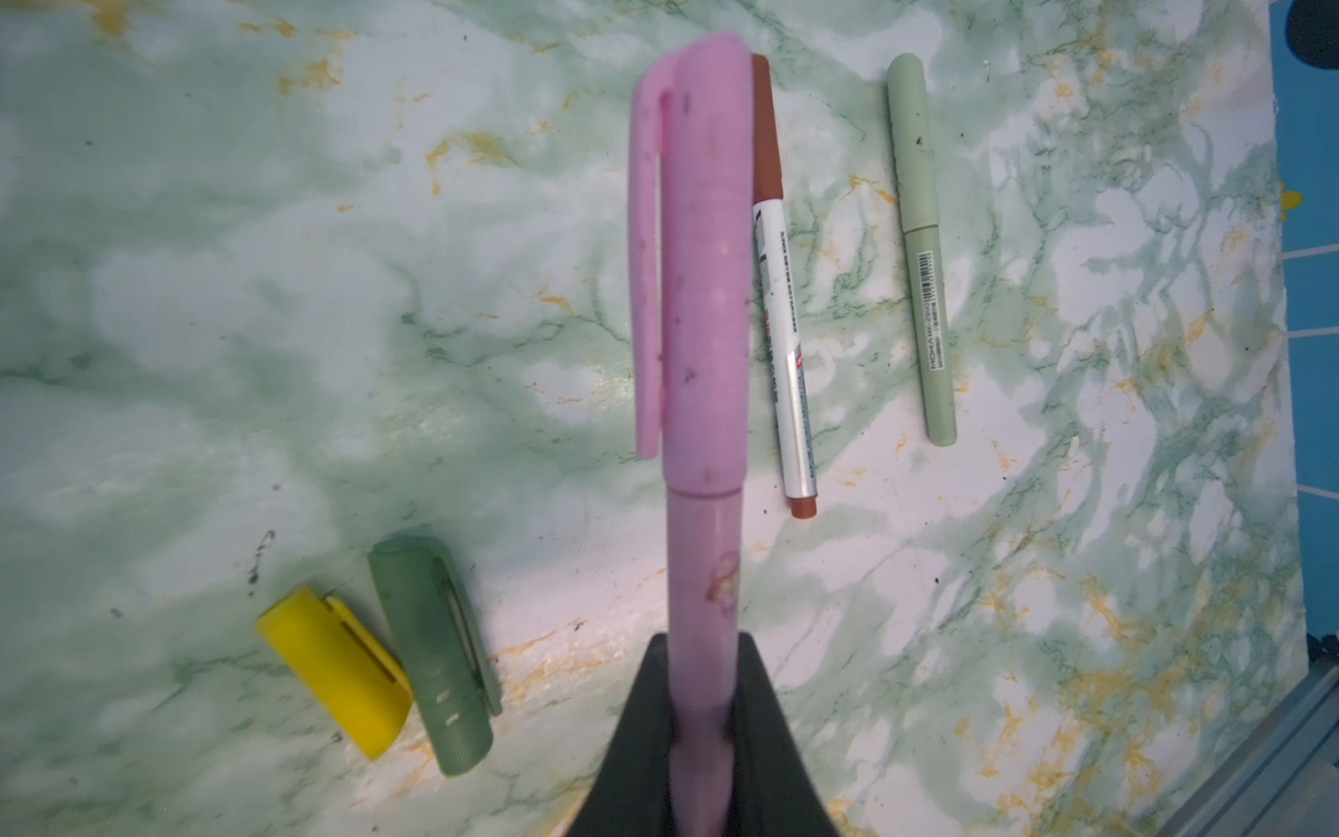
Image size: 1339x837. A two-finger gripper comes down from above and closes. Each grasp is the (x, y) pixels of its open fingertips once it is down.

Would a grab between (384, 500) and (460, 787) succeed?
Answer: Yes

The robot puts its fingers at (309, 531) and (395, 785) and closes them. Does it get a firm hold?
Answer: Yes

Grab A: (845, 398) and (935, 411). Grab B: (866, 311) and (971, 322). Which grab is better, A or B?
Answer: B

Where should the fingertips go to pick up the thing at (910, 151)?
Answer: [[870, 308], [964, 289]]

